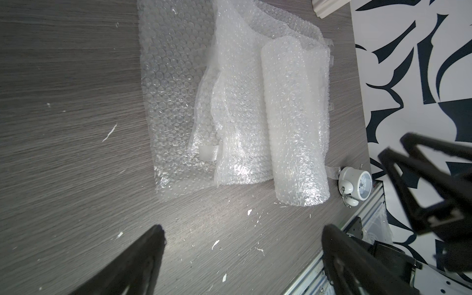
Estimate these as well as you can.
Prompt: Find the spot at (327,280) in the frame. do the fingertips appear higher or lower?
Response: higher

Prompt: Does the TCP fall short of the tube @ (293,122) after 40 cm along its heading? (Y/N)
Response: N

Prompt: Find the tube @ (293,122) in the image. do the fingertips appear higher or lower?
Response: lower

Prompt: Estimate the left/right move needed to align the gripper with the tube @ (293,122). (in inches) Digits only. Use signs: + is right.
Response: 3.4

